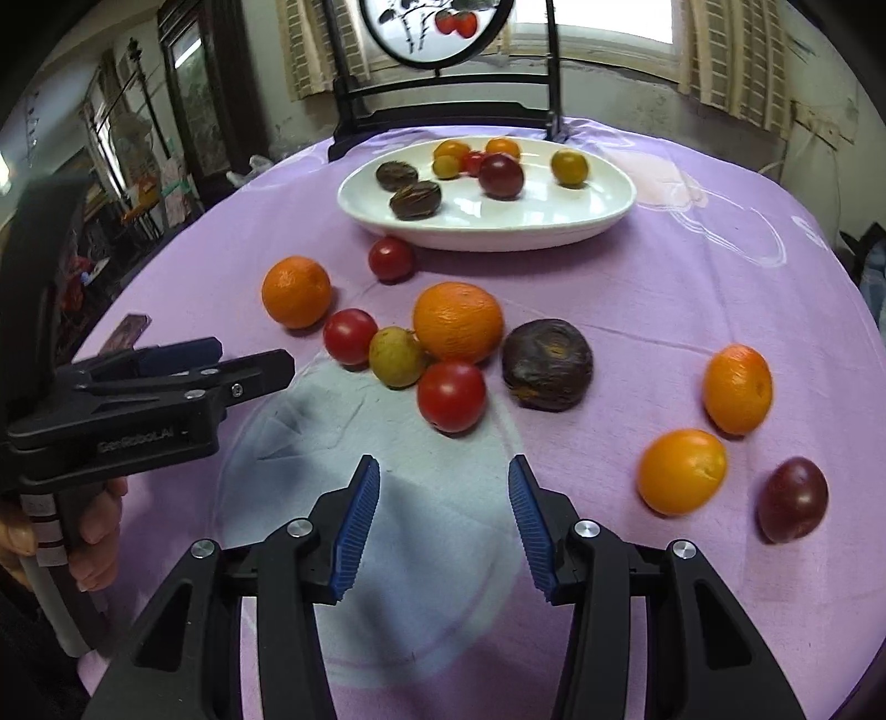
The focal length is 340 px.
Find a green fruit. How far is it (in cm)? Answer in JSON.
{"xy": [396, 356], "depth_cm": 15.7}
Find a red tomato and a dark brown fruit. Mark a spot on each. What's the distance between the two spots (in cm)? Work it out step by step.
Red tomato: pixel (391, 258), depth ≈ 20.6 cm
Dark brown fruit: pixel (547, 364), depth ≈ 14.1 cm
Gap in the image plane ≈ 10.5 cm
Depth gap = 20.6 - 14.1 = 6.5 cm
Distance = √(gap in the image plane² + depth gap²) = √(10.5² + 6.5²) = 12.3 cm
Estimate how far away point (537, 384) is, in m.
0.139
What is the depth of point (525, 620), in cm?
10.0
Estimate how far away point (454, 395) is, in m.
0.137
